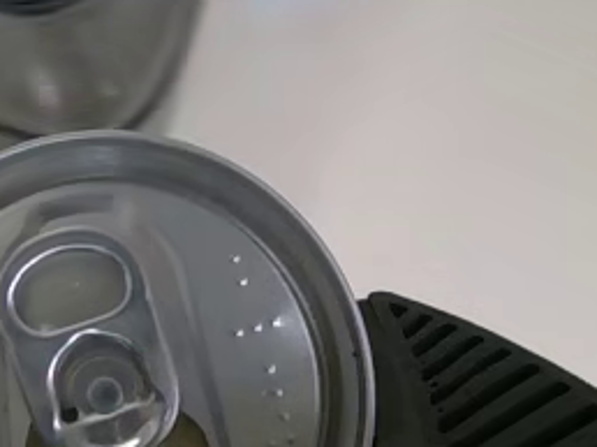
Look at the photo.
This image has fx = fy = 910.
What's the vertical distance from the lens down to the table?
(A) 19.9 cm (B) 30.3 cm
(B) 30.3 cm
